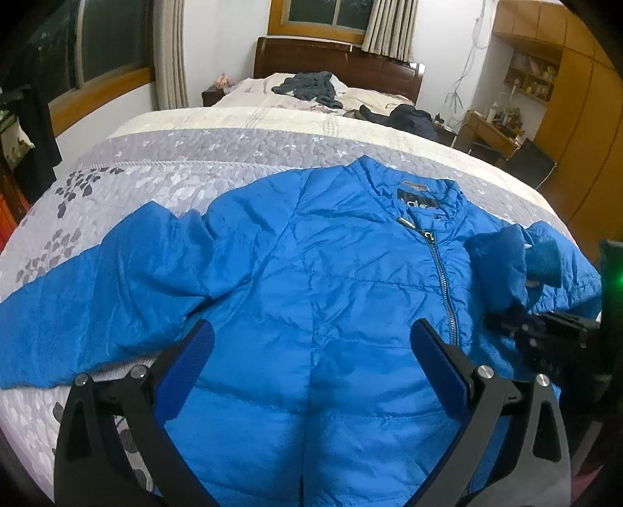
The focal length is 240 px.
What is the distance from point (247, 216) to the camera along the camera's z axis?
0.762 ft

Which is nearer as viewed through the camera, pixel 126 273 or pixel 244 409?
pixel 244 409

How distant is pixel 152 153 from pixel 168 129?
134mm

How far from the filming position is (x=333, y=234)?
24.0 cm

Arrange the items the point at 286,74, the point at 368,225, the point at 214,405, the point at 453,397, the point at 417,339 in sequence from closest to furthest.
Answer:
the point at 453,397, the point at 417,339, the point at 214,405, the point at 368,225, the point at 286,74

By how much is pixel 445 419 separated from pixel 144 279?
0.822 ft

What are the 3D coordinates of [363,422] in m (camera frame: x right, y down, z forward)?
(0.033, 0.107, 0.126)

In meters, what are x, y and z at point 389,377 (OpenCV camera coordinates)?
(0.055, 0.086, 0.150)

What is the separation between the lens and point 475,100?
1.942 m

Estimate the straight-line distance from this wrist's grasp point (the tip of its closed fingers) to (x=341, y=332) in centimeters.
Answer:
5.6

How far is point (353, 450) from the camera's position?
113 mm

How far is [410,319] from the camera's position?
0.190 meters

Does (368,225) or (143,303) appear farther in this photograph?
(368,225)

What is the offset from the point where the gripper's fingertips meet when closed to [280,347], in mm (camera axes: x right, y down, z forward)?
(-23, 28, 27)

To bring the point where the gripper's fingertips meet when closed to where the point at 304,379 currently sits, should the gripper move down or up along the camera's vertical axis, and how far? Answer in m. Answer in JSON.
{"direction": "down", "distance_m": 0.046}

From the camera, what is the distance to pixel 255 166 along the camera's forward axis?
336mm

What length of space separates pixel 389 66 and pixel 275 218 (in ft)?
8.832

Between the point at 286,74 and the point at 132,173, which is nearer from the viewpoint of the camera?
the point at 132,173

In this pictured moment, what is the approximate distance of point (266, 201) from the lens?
0.823 feet

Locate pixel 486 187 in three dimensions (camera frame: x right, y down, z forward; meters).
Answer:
(0.391, -0.157, 0.423)

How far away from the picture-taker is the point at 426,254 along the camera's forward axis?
24.3 centimetres

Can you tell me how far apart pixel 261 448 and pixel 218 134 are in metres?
0.486

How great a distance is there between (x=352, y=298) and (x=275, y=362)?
0.278 feet

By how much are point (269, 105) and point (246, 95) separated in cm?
36.1

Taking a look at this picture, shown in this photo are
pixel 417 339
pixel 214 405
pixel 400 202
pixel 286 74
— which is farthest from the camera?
pixel 286 74

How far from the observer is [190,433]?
10.7 cm

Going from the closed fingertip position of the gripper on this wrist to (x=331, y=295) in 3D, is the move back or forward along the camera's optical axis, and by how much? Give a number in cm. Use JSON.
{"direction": "forward", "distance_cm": 6.6}
